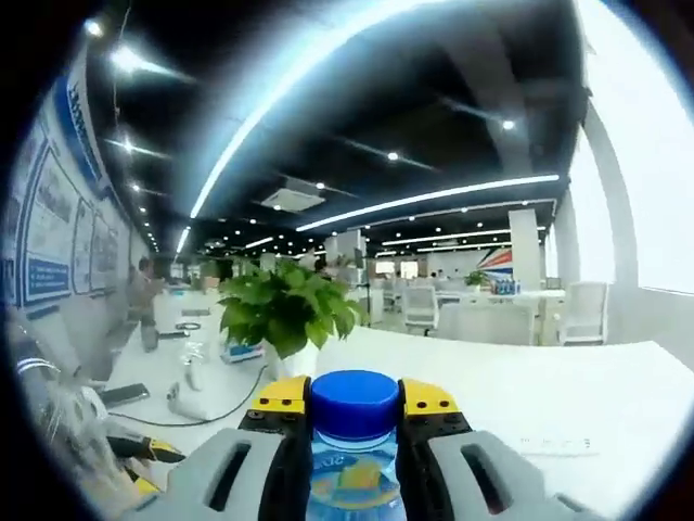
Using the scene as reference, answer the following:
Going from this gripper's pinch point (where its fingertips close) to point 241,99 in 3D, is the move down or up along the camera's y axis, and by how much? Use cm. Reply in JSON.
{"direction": "up", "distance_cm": 184.4}

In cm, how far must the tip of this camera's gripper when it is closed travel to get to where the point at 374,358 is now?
67.6

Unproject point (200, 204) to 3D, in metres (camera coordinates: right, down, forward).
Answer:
(-3.184, -1.264, 3.720)

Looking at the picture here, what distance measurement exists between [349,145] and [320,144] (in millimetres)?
397

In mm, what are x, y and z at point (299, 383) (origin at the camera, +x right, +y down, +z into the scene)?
(-25, 51, 89)

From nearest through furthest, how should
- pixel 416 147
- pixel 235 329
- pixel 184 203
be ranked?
pixel 235 329 < pixel 416 147 < pixel 184 203

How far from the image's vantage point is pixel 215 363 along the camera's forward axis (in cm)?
59.0

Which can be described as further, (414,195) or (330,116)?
(414,195)

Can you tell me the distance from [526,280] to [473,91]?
3.764m

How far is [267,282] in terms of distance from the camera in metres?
0.484

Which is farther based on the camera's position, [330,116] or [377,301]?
[377,301]

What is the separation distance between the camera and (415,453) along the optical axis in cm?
5.0

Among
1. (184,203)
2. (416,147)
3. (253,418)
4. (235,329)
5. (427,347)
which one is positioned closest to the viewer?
(253,418)

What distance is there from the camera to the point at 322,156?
3.003 metres

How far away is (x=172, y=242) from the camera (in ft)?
13.449

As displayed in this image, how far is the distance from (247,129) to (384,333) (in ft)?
8.132

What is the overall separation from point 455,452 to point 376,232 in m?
5.166

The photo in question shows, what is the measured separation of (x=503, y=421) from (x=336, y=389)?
426 mm

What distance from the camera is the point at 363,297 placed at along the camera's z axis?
13.594 feet

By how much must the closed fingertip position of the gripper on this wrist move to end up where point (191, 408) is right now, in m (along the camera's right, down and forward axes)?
(-0.330, 0.216, 0.161)

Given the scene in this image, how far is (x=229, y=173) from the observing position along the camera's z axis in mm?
3075

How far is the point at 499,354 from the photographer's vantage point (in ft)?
2.152

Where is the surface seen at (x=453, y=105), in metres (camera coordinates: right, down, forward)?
(1.105, -1.849, 1.979)

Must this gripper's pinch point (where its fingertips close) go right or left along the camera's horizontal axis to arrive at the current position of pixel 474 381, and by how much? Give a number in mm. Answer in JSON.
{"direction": "right", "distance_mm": 298}

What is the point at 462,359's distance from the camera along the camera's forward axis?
2.183ft

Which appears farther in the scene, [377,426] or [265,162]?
[265,162]

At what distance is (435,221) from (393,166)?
2113mm
